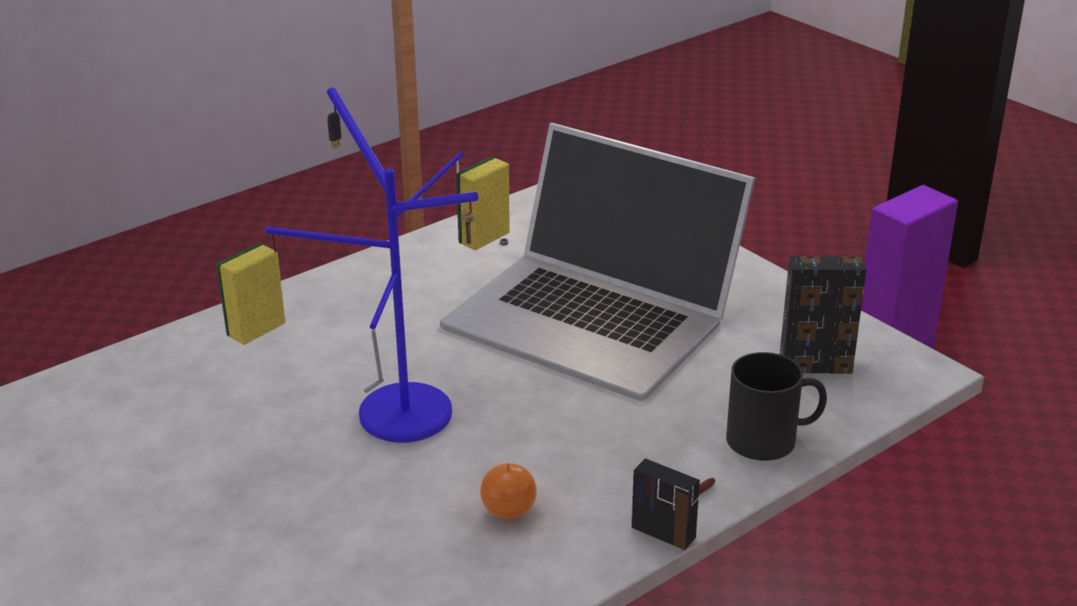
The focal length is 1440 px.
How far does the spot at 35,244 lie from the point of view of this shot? ~4.07 m.
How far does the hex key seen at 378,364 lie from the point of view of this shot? ~1.75 m.
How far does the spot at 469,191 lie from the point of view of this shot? ~1.84 m.
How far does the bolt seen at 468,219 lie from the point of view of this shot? ~1.72 m.
